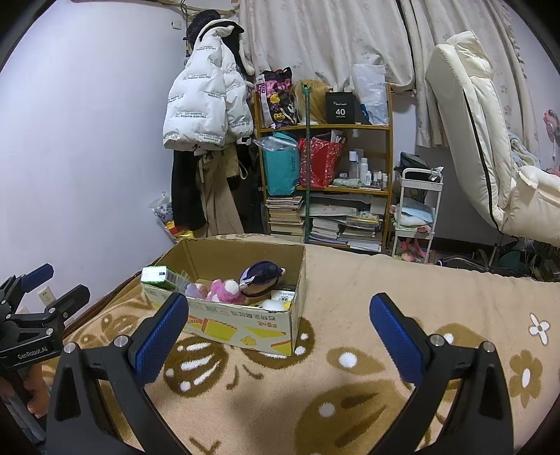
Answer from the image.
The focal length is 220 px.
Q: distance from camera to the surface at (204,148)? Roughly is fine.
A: Maybe 99 cm.
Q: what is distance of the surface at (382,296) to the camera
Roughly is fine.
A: The depth is 10 cm.
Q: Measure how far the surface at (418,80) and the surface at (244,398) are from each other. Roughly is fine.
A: 140 cm
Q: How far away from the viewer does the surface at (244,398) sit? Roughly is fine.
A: Roughly 23 cm from the viewpoint.
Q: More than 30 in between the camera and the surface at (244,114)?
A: yes
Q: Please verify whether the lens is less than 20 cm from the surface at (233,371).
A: no
